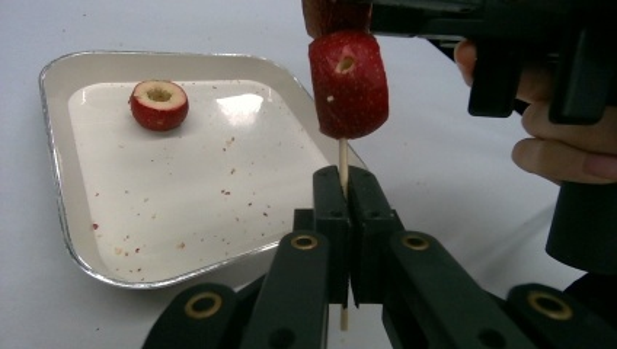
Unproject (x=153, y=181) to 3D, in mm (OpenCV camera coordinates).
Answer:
(-77, 3, 157)

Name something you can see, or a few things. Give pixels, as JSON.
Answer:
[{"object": "wooden skewer", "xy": [342, 154]}]

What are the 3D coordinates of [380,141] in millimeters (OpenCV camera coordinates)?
(58, -27, 256)

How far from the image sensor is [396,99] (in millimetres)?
318

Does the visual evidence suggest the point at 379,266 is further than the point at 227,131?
No

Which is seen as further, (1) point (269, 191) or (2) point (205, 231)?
(1) point (269, 191)

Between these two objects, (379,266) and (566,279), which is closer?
(379,266)

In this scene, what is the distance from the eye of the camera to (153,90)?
0.175 meters

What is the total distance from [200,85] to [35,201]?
0.121m

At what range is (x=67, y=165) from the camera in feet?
0.465

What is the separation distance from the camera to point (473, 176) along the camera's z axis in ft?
0.883

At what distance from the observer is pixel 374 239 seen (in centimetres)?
7.3

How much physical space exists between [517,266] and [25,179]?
28.2 centimetres

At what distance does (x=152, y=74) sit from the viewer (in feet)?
0.667

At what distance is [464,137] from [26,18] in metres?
0.363

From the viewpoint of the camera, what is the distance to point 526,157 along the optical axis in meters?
0.127

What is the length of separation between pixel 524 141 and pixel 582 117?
0.037 metres

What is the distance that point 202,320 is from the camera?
0.171 feet
